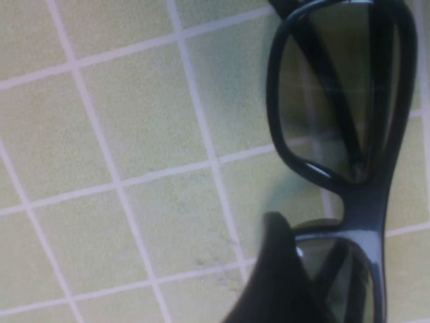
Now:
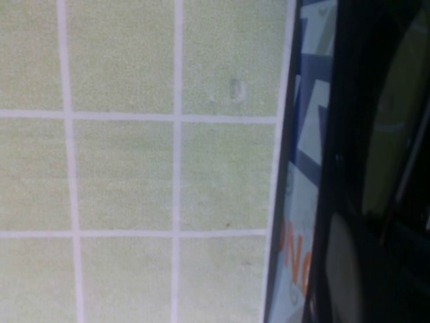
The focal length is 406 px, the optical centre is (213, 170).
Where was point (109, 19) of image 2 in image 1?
out of view
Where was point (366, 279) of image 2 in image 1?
on the gripper
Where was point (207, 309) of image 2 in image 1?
out of view
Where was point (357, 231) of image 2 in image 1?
on the gripper
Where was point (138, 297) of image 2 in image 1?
out of view
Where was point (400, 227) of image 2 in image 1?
on the gripper
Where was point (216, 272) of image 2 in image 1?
out of view
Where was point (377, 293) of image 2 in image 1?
on the gripper
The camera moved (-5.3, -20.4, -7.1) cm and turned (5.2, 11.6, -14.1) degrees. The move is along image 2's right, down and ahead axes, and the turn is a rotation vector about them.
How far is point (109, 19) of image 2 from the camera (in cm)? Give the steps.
Same point in image 1: out of view, so can't triangulate
Depth by eye ≈ 14.2 cm
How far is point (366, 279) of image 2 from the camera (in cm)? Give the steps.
Same point in image 1: it moves with the camera, so can't triangulate
Depth by eye ≈ 8.2 cm
